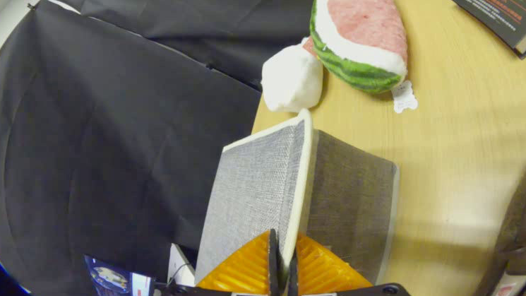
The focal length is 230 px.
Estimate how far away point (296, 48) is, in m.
0.430
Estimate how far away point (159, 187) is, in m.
0.893
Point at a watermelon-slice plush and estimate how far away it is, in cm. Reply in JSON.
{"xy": [357, 31], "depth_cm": 27.5}
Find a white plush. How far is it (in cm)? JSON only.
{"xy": [291, 70], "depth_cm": 41.2}
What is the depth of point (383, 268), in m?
0.215
